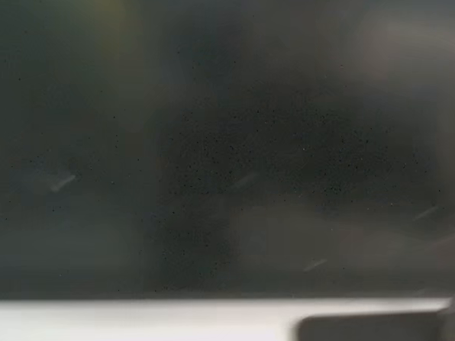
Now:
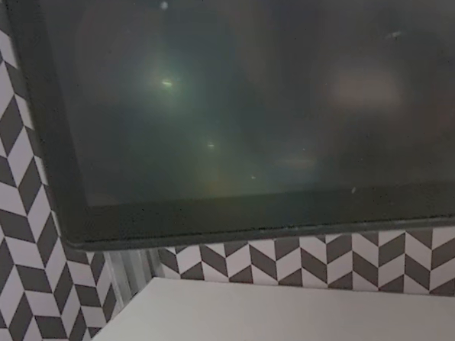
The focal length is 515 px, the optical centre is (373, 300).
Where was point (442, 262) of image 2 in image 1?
hidden
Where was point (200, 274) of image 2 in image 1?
hidden
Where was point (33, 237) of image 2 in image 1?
out of view
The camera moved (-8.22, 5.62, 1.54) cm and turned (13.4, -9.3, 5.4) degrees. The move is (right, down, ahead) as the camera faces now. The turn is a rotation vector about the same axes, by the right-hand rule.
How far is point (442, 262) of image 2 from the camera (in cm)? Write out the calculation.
Match in image 1: hidden, so can't triangulate
Depth by eye ≈ 46.3 cm
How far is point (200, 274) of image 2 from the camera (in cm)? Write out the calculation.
Match in image 1: hidden, so can't triangulate
Depth by eye ≈ 49.0 cm
